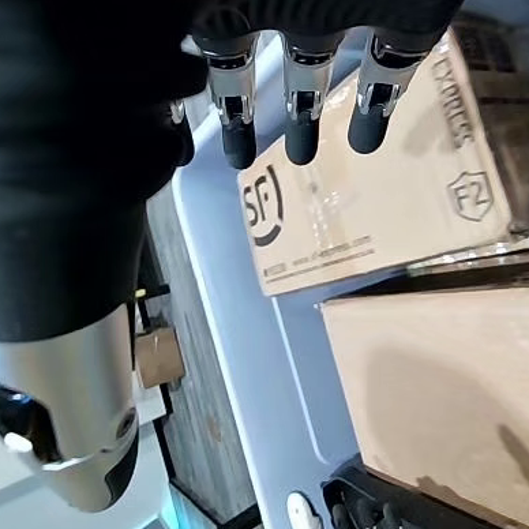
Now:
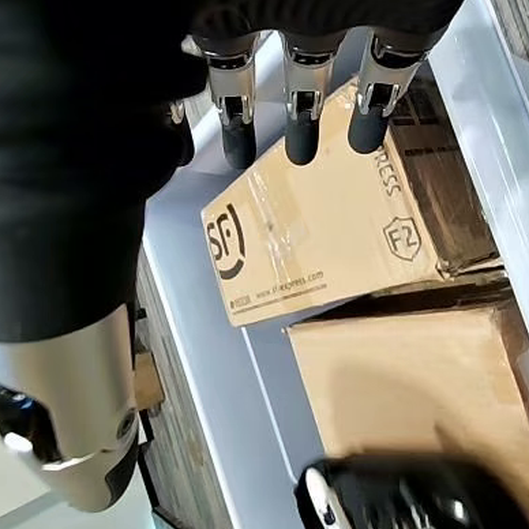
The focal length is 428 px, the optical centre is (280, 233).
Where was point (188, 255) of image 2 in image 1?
[221, 224]
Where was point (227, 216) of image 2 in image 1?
[265, 178]
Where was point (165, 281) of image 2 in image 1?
[196, 247]
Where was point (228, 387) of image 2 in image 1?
[255, 360]
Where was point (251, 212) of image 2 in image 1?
[293, 172]
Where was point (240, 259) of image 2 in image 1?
[277, 224]
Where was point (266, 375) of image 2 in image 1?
[295, 351]
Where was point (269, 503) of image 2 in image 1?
[292, 482]
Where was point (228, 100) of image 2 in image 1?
on the gripper
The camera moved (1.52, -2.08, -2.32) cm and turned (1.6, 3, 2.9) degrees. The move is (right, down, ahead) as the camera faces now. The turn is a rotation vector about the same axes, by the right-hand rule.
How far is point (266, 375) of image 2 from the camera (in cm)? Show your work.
In image 1: (295, 351)
Lens distortion: small
Without the rotation = (295, 351) rotated by (-1.6, -3, -2.9) degrees = (279, 364)
Shift in x = 279 − 266 = 13 px
Pixels from centre = 279 − 280 = -1 px
Depth = (focal length × move right − pixels from centre × move ahead) ÷ shift = (428 × 1.52 − (-1) × (-2.32)) ÷ 13 = (650.56 − 2.32) ÷ 13 = 648.24 ÷ 13 = 49.9 cm
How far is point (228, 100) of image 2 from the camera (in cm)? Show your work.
In image 1: it moves with the camera, so can't triangulate
Estimated depth ≈ 15.0 cm
